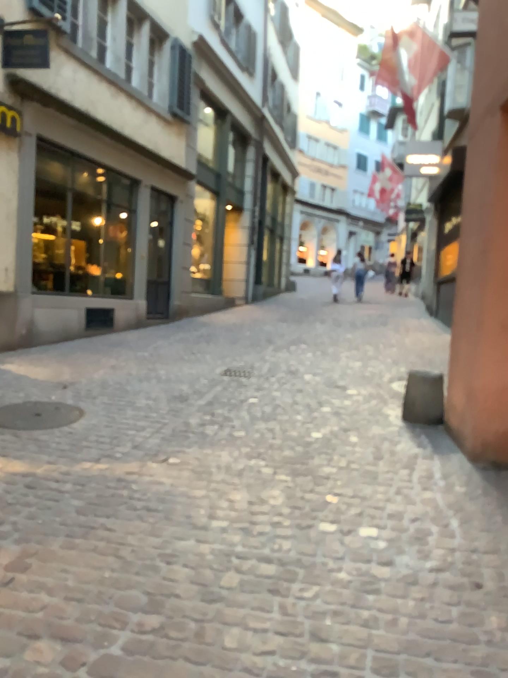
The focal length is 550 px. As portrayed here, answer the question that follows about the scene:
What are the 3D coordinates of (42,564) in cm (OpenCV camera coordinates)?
(-87, 96, 229)

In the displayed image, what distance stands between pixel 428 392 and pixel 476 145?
6.02ft

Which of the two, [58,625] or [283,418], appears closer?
[58,625]

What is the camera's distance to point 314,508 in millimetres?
2820

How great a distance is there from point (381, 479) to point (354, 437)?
741 mm

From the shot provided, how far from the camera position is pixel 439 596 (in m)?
2.11

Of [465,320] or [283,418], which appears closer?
[465,320]

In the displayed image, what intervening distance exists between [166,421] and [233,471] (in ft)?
3.61

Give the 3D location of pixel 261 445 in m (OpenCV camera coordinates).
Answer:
(0.06, 0.77, 3.77)

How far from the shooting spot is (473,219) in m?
3.85

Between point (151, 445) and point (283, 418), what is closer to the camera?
point (151, 445)

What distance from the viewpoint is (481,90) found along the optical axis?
12.4 ft

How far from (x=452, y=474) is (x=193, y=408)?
215cm

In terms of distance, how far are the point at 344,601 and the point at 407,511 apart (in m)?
0.87

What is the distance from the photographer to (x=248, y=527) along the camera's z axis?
2625 millimetres

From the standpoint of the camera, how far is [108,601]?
6.70ft

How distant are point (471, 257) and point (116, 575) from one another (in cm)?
305

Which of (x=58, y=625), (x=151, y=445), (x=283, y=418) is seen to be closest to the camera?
(x=58, y=625)

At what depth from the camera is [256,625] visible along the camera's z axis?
1924 millimetres

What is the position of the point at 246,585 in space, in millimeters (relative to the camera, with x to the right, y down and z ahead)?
(-27, 986, 2152)

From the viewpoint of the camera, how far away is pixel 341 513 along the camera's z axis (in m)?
2.76

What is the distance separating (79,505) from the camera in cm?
282

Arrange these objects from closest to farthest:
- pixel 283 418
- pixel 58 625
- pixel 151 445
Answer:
pixel 58 625 < pixel 151 445 < pixel 283 418
